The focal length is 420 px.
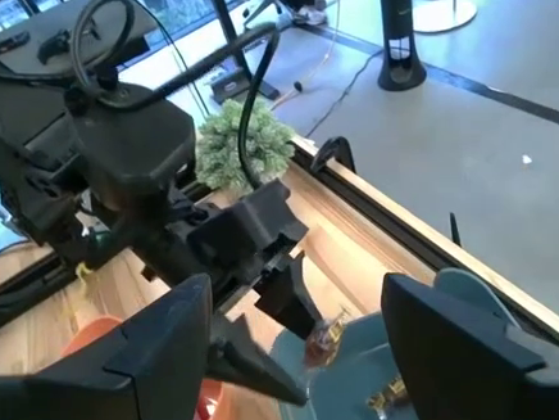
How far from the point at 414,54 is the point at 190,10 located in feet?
5.858

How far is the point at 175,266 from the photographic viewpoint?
27.5cm

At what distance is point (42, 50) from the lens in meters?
0.966

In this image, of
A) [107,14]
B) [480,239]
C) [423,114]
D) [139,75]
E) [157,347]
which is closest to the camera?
[157,347]

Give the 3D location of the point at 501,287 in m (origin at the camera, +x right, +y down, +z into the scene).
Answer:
(0.229, 0.080, 0.435)

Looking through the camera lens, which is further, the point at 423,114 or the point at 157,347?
the point at 423,114

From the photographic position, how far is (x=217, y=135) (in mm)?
578

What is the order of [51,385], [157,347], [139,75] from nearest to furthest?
[51,385] < [157,347] < [139,75]

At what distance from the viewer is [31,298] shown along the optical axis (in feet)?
1.997

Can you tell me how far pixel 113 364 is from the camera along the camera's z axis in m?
0.059

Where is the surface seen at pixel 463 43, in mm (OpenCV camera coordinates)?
(1028, -933, 2385)

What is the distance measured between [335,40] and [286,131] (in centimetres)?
248.6

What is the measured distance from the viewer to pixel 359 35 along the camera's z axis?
2750 mm

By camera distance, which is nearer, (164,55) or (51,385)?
(51,385)

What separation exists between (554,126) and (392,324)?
2042mm

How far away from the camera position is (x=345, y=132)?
2119 millimetres

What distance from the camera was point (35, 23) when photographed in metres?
1.120

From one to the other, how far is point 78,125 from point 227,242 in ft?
0.362

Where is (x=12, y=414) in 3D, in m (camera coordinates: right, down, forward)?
(-0.022, 0.017, 0.033)

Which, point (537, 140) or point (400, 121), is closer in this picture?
point (537, 140)

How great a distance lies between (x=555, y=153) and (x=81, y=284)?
69.64 inches

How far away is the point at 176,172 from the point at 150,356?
0.183 meters

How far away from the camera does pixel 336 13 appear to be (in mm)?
3076
